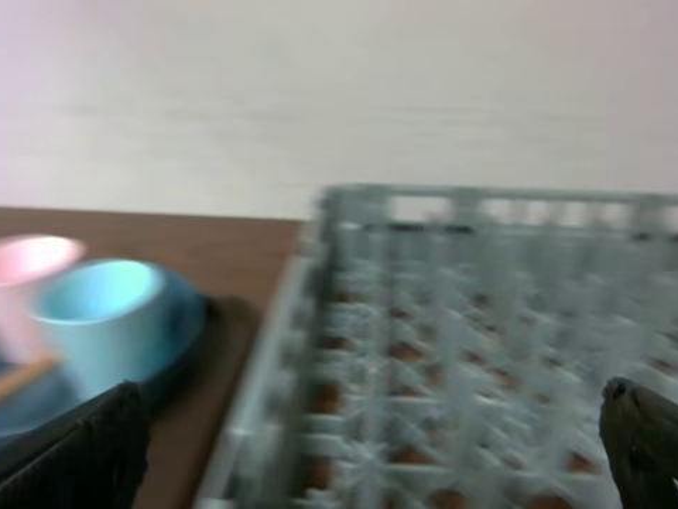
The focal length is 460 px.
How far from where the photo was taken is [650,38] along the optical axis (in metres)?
0.489

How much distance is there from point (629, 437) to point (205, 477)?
0.268 m

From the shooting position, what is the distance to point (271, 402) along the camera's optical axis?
0.222 m

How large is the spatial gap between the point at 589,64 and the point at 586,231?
22.2 cm

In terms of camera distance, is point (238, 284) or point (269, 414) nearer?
point (269, 414)

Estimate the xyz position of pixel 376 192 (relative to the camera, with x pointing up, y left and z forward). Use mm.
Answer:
(63, -39, 468)

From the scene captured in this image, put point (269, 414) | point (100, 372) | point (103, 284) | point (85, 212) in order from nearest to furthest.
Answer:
point (269, 414), point (100, 372), point (103, 284), point (85, 212)

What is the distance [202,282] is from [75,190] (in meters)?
0.309

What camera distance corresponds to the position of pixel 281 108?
0.578 m

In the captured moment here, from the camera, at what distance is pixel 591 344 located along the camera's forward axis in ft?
1.234

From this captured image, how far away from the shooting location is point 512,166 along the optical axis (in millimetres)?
571

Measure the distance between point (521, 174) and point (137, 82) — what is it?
50.0 cm

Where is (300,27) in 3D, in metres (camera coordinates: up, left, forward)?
(0.264, 0.044, 0.534)

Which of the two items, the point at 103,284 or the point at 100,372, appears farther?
the point at 103,284

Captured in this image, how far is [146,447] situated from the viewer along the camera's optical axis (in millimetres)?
99

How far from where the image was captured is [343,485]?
26.7 cm

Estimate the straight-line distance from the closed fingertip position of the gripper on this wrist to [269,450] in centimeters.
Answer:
13.0

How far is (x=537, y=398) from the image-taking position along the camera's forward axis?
1.081ft

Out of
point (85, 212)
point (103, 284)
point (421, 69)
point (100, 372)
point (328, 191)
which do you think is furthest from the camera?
point (85, 212)

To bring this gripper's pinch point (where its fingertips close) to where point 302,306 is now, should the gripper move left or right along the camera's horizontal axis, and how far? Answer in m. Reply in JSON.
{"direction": "left", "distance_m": 0.028}

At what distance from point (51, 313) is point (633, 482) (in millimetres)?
341

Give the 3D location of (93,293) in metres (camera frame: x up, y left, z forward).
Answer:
(-0.028, 0.179, 0.345)

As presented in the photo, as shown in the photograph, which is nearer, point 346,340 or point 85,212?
point 346,340

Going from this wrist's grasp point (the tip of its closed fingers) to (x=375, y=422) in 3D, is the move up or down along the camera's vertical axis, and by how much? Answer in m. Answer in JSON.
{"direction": "down", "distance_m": 0.076}

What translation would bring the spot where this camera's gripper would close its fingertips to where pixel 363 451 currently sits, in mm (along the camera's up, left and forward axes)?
(-89, -11, 192)

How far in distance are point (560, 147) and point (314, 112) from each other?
310 mm

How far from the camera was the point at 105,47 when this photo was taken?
0.572m
